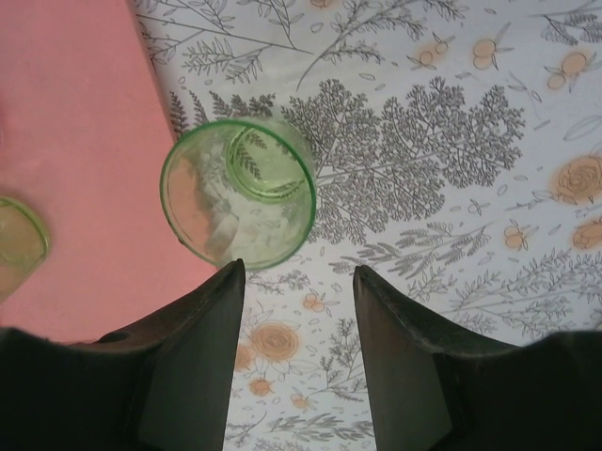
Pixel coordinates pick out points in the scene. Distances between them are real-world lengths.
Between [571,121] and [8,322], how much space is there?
45.5 cm

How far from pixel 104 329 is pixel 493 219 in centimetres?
31.7

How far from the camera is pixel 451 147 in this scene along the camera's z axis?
0.728 feet

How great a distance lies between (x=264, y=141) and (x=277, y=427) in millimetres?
266

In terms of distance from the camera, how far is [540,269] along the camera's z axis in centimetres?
24.7

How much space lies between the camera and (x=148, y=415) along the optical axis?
61 mm

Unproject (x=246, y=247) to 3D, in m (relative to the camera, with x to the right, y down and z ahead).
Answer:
(-0.030, 0.013, 0.198)

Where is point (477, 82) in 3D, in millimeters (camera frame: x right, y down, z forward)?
(98, -80, 206)

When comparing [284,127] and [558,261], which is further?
[558,261]

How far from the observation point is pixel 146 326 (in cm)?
8.2

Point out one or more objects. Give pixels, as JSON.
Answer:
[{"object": "green glass", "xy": [237, 193]}]

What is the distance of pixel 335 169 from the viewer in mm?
237

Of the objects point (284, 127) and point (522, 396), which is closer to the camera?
point (522, 396)

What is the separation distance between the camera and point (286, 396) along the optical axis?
32.6 cm

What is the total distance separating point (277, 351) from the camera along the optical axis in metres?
0.306

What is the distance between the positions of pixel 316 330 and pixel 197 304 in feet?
0.681

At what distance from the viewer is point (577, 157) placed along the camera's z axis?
21.6cm
